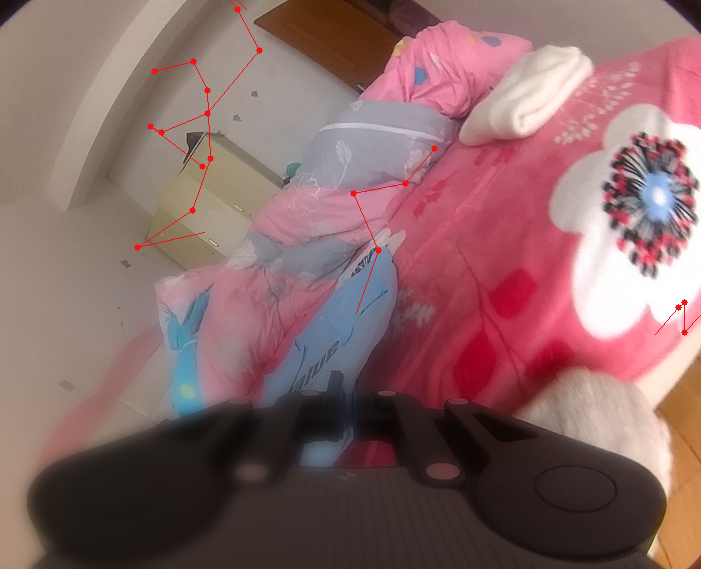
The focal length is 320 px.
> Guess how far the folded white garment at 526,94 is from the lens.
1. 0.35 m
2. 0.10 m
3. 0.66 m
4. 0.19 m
1
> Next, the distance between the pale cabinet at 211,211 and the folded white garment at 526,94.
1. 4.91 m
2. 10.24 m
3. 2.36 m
3
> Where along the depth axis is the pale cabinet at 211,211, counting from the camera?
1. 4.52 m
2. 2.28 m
2
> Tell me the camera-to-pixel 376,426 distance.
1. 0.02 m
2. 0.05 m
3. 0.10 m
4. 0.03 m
3
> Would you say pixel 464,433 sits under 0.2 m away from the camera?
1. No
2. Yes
2
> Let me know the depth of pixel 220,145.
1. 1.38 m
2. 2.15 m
2
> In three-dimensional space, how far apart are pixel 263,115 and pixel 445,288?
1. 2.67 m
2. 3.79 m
1
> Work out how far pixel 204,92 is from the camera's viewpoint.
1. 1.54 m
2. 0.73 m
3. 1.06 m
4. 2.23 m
4
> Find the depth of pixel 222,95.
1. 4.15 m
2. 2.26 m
2
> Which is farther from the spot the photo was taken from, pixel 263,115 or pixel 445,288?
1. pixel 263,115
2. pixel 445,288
1
